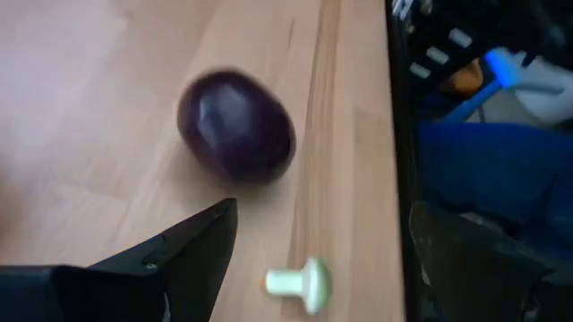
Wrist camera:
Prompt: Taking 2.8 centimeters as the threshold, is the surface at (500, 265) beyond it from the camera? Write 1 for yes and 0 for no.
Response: 1

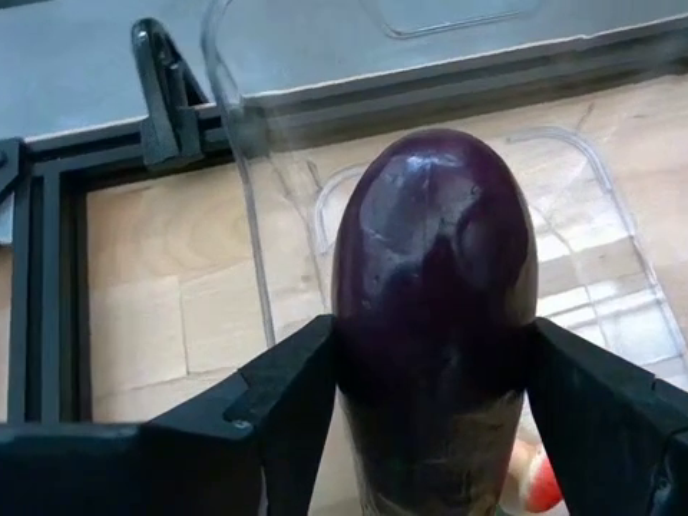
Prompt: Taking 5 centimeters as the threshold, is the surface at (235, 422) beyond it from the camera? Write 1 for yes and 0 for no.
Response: 1

